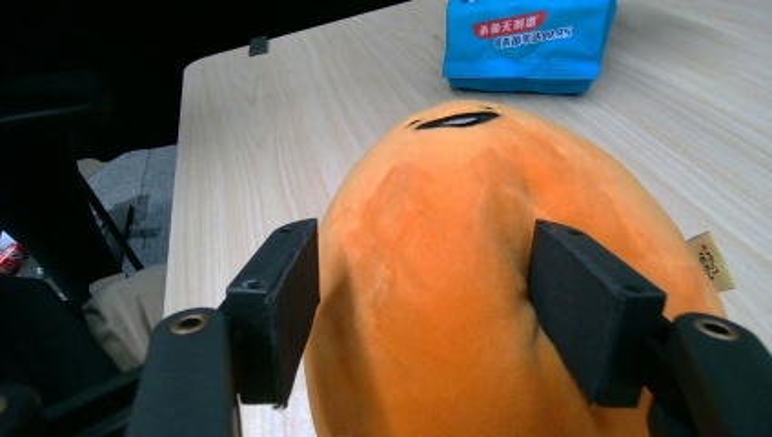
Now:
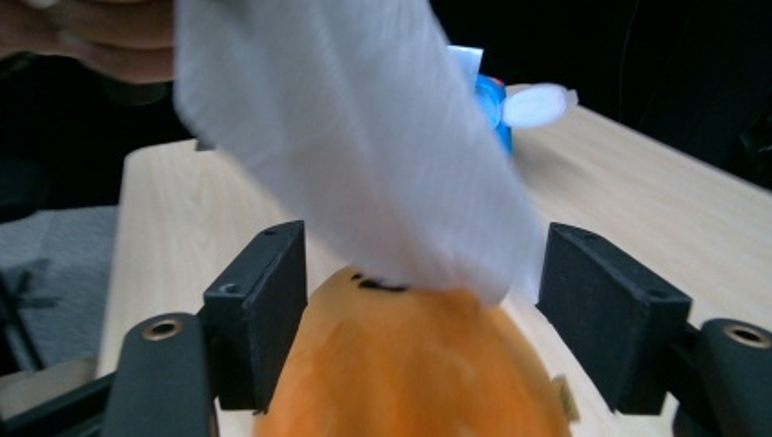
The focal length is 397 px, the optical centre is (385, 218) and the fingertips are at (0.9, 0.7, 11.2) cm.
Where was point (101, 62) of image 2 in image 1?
out of view
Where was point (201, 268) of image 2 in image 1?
[258, 166]
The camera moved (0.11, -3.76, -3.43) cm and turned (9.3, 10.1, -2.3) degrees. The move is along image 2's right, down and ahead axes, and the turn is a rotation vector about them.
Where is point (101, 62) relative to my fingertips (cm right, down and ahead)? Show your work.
Same point in image 1: out of view, so can't triangulate
Depth by eye ≈ 15.5 cm
Right of the camera = (x − centre x) × depth ÷ focal length = (101 − 385) × 15.5 ÷ 397 = -11.1 cm
Down from the camera = (y − centre y) × depth ÷ focal length = (62 − 218) × 15.5 ÷ 397 = -6.1 cm
Offset = (right, down, depth) − fingertips = (-11.1, -6.1, 15.5) − (0.9, 0.7, 11.2) = (-12.0, -6.8, 4.3) cm
If I closed now, would that point be between the fingertips? no
